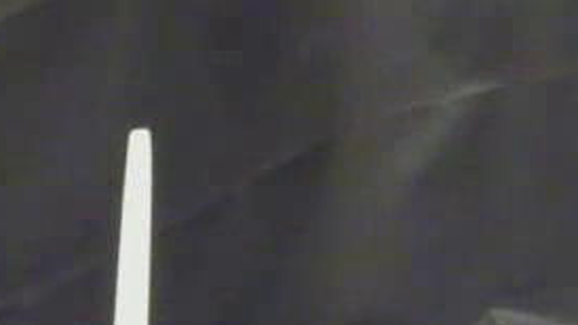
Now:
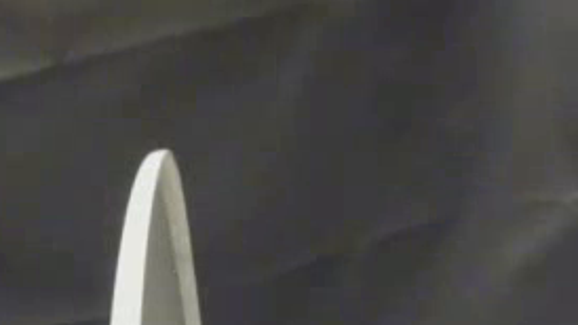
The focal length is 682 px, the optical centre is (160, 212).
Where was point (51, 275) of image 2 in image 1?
out of view
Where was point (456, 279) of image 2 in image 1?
[350, 209]
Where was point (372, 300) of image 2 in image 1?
[266, 245]
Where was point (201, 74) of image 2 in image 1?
[28, 58]
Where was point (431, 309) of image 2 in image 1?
[332, 242]
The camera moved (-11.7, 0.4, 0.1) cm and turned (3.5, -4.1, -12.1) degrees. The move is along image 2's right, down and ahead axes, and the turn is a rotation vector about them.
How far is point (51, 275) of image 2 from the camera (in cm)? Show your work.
Same point in image 1: out of view, so can't triangulate
Depth ≈ 96.5 cm
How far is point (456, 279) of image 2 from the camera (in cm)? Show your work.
Same point in image 1: (350, 209)
Lens distortion: too large to triangulate
Depth ≈ 102.9 cm
